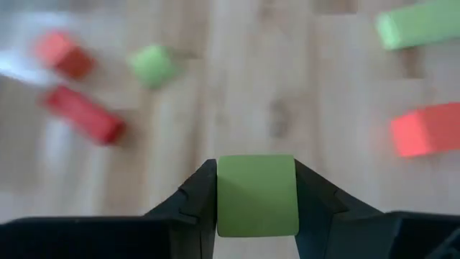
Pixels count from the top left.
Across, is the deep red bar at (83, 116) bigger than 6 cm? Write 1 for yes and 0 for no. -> 0
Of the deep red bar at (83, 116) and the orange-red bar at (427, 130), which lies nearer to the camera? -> The orange-red bar.
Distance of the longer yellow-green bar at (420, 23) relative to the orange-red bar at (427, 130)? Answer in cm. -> About 9.4 cm.
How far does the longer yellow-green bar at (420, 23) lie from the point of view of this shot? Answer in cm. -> About 18.1 cm.
